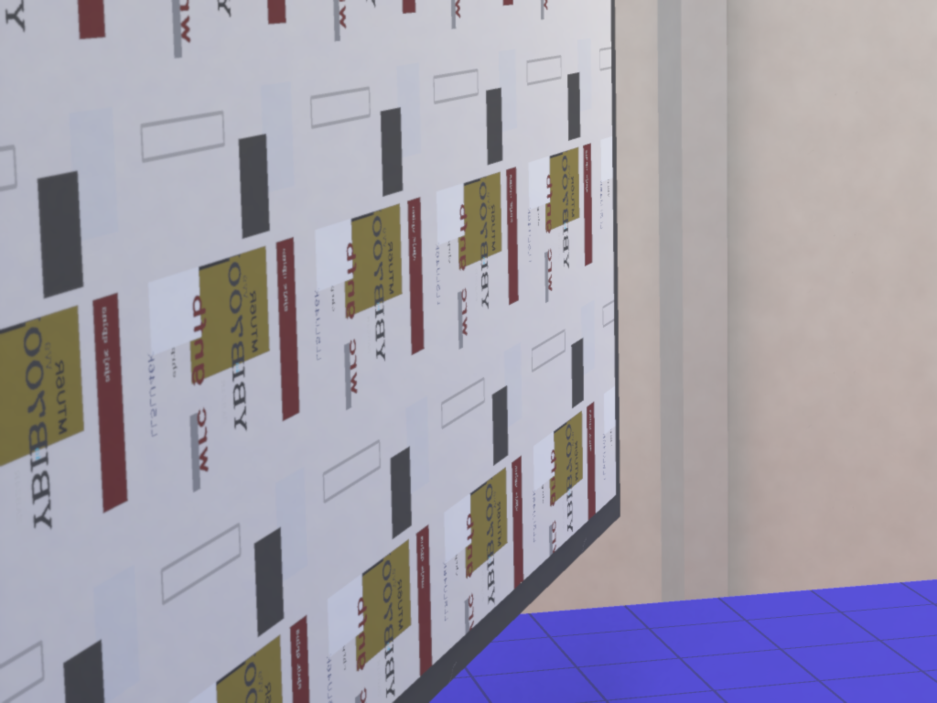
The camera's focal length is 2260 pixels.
Out of the point at [413, 622] and the point at [785, 404], the one further from the camera is the point at [785, 404].
The camera sees the point at [211, 650] at a depth of 52.4 centimeters.
Relative to the camera, the point at [84, 27] sits at a depth of 45.4 centimeters.
The point at [676, 589] appears at a camera distance of 311.4 centimeters.
The distance between the camera and the point at [44, 613] comes out to 44.6 centimeters.
Measured point to point, the point at [315, 675] and the point at [785, 404] are 251.1 centimeters apart.
The point at [315, 675] has a depth from the camera of 58.7 centimeters.
